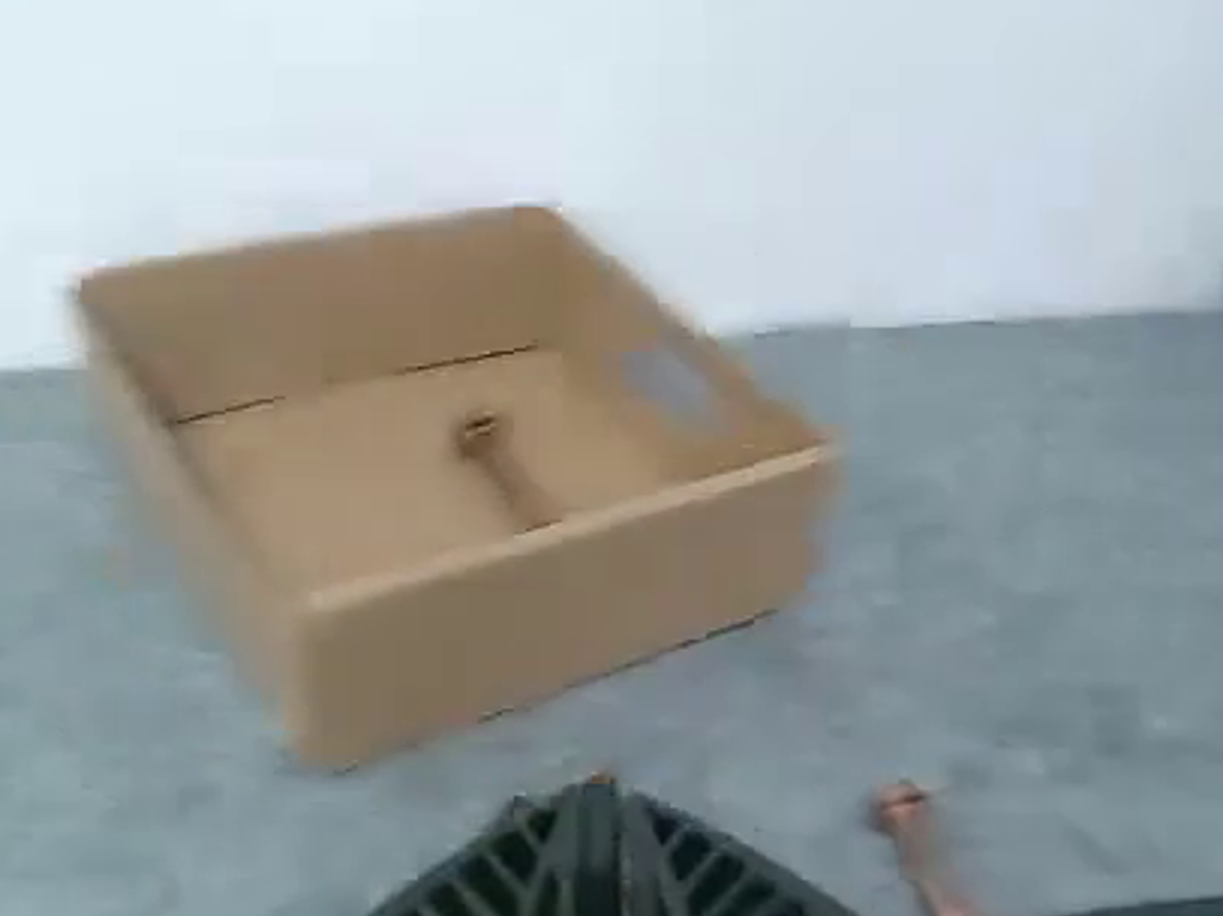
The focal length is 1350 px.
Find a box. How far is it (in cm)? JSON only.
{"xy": [560, 608], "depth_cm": 40.0}
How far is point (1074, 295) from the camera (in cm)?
70.8
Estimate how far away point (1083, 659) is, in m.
0.492
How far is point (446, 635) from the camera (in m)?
0.376
